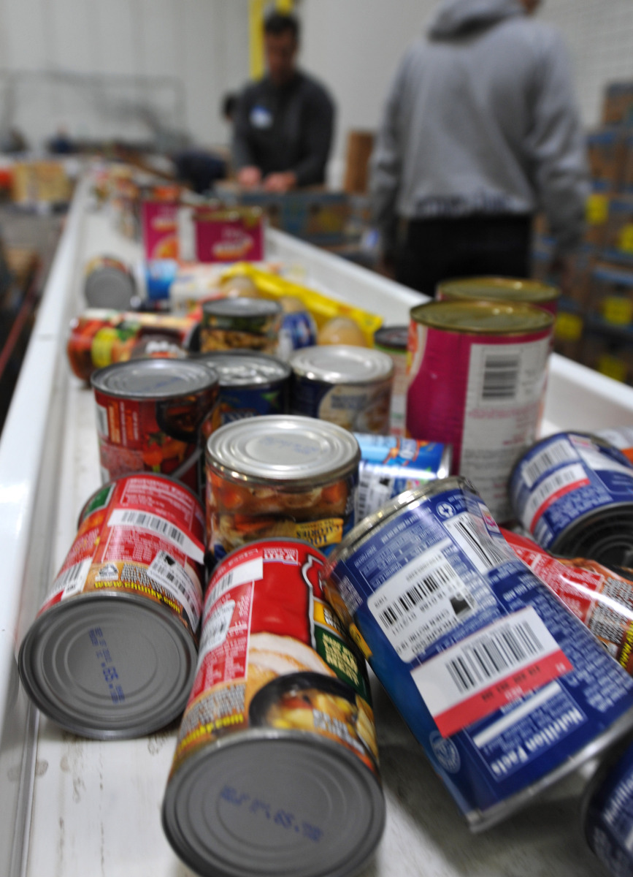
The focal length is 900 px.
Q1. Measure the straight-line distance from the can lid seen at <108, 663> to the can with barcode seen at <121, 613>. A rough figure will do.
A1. Approximately 1 inch.

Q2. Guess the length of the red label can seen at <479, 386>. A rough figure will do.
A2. Approximately 5 inches.

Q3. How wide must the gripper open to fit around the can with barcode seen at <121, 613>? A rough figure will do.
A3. Approximately 3 inches.

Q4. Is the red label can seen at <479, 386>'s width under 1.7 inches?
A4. Nope.

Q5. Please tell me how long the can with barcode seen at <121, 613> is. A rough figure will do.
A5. Approximately 5 inches.

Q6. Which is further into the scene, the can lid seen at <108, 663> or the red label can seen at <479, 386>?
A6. The red label can.

